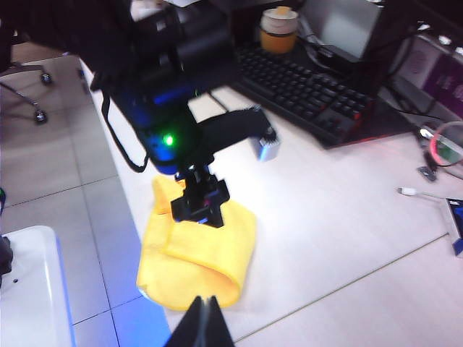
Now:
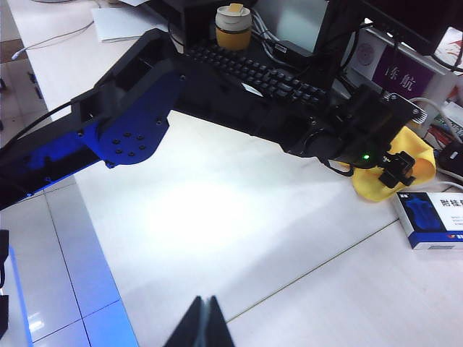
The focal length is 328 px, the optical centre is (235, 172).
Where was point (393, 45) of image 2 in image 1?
[449, 54]
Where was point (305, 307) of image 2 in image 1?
[343, 321]
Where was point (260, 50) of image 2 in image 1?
[304, 54]
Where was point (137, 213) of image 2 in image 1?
hidden
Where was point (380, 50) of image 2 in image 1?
[433, 58]
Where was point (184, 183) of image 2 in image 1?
hidden
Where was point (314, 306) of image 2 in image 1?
[353, 320]
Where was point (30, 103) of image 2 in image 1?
[74, 98]
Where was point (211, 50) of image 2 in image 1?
[255, 53]
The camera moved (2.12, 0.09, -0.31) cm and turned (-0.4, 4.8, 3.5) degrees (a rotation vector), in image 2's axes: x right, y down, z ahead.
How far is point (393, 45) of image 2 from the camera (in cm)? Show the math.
Match in image 1: (449, 54)
Lens distortion: small
Without the rotation = (449, 54) rotated by (0.4, -4.8, -3.5) degrees = (405, 46)
Disparity in x = 405 - 393 = 12 px
Pixels from centre = 405 - 235 = 170 px
Depth = (focal length · move right - pixels from centre · move ahead) / disparity = (328 · 2.12 - 170 · (-0.31)) / 12 = (695.36 - (-52.7)) / 12 = 748.06 / 12 = 62.3 cm
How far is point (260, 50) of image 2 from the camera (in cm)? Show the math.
Match in image 1: (304, 54)
Lens distortion: small
Without the rotation = (304, 54) rotated by (0.4, -4.8, -3.5) degrees = (269, 50)
Disparity in x = 269 - 260 = 9 px, too small to triangulate
Estimated depth ≈ 87.4 cm
